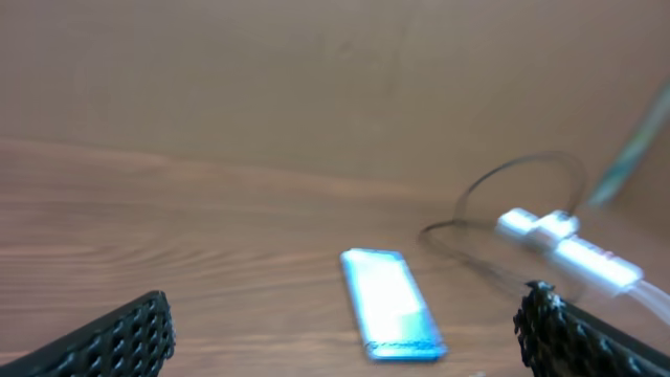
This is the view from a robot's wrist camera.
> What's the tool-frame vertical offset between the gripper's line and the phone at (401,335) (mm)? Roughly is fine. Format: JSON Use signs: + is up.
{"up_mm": -204}
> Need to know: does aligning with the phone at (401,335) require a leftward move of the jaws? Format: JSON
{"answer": false}
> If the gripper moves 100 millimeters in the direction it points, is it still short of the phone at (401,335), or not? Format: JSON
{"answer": true}
